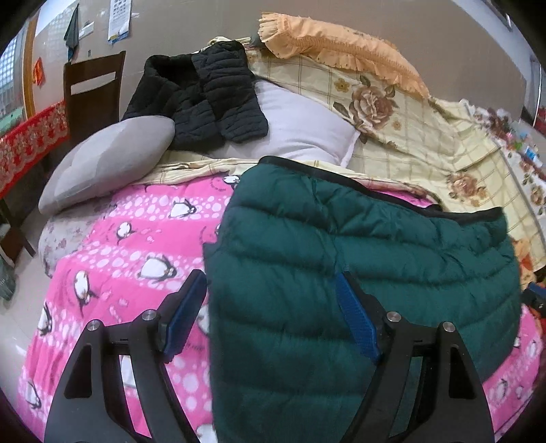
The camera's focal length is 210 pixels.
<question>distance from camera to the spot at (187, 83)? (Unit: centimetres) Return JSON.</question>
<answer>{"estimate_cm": 50.1}</answer>
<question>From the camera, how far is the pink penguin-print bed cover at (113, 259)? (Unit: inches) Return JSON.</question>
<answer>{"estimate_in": 9.0}</answer>
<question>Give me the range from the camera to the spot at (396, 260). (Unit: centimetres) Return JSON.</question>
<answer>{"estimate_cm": 14.3}</answer>
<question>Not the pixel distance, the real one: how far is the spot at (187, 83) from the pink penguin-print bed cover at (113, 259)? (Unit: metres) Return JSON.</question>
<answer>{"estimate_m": 0.550}</answer>
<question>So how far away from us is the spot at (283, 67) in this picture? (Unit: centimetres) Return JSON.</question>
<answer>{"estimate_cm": 57.6}</answer>
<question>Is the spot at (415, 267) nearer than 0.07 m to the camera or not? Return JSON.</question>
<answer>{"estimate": false}</answer>
